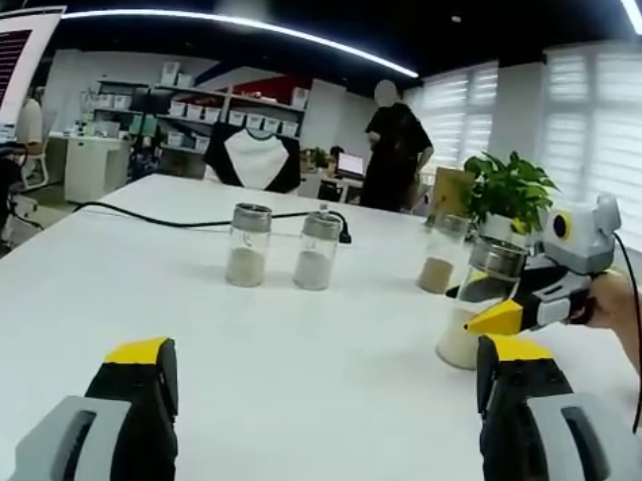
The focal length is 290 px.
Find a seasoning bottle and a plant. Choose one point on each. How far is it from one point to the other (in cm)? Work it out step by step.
Seasoning bottle: pixel (253, 219), depth ≈ 29.4 cm
Plant: pixel (511, 188), depth ≈ 81.4 cm
Offset across the image ≈ 69.6 cm
Depth offset = 81.4 − 29.4 = 52.0 cm
Total distance = √(offset across the image² + depth offset²) = √(69.6² + 52.0²) = 86.9 cm
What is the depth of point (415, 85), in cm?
414.0
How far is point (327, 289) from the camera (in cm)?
35.2
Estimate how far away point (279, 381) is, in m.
0.175
